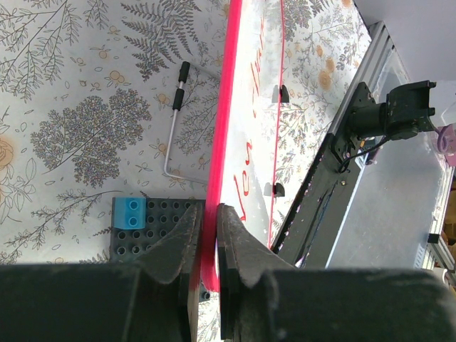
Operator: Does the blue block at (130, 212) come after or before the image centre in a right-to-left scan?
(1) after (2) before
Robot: 1
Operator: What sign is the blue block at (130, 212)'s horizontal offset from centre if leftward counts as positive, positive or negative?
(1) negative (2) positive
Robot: 2
